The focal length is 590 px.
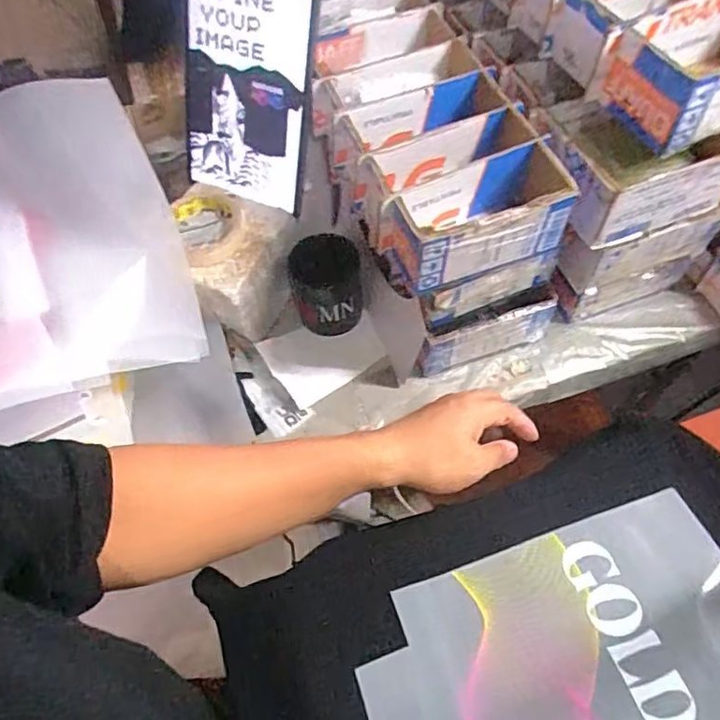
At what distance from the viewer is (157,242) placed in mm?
595

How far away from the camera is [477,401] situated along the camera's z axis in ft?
1.546

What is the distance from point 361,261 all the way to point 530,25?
313mm

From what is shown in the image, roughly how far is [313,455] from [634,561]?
0.253 metres

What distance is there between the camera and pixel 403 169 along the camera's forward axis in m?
0.571

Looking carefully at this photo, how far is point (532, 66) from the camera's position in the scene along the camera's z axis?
24.49 inches

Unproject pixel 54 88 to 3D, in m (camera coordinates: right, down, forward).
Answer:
(-0.318, -0.283, 0.616)

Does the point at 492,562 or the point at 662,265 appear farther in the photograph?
the point at 662,265

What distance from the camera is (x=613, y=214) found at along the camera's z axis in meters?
0.541

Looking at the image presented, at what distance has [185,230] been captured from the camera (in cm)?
66.5

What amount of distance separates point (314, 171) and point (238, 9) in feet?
0.583

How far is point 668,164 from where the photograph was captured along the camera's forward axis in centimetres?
52.6

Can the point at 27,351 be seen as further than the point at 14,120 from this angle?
No

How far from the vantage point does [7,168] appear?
0.591m

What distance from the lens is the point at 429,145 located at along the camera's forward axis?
557 mm

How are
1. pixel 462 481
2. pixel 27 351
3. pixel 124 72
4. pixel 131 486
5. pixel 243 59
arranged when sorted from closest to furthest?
1. pixel 131 486
2. pixel 462 481
3. pixel 27 351
4. pixel 243 59
5. pixel 124 72

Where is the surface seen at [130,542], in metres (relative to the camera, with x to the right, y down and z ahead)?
(-0.143, 0.114, 0.367)

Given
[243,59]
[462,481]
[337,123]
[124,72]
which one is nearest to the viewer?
[462,481]

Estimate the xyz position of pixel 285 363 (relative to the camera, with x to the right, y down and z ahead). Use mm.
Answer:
(-88, 4, 692)

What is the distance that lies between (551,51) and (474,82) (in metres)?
0.079

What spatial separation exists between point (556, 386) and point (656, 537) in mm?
266

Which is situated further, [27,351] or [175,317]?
[175,317]

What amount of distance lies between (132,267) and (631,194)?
0.479 meters
